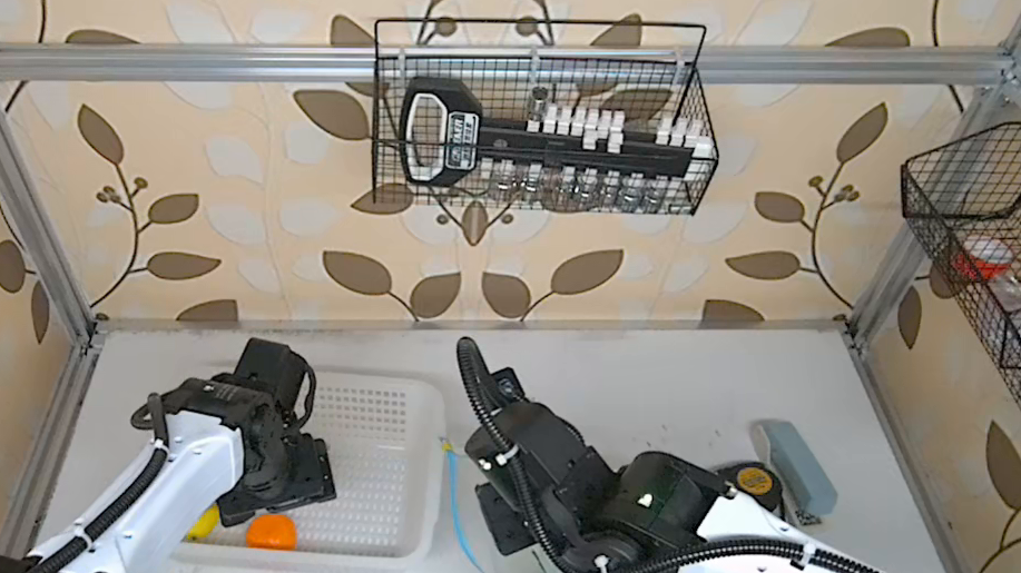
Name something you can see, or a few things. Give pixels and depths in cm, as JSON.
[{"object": "grey blue box", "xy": [806, 477], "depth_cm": 98.9}]
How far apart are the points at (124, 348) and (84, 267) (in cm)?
12.9
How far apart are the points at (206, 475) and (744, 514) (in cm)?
36.5
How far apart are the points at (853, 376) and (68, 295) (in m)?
1.14
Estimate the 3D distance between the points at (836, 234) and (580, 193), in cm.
46.0
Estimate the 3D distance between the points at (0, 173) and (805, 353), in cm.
112.6
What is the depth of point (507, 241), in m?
1.15
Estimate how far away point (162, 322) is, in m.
1.26
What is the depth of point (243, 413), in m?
0.63
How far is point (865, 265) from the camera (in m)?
1.18
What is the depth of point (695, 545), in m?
0.50
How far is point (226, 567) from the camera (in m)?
0.99
